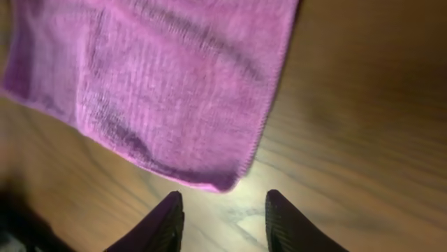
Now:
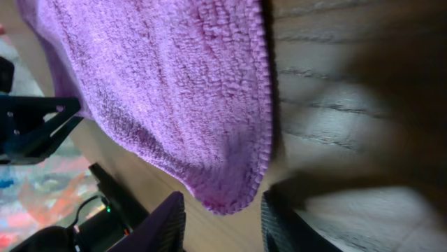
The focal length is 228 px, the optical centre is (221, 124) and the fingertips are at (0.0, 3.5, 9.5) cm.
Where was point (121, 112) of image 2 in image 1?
[118, 121]
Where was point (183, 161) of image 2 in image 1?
[171, 166]
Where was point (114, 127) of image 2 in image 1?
[108, 129]
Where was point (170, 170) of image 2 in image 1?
[158, 171]
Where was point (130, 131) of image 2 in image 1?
[124, 136]
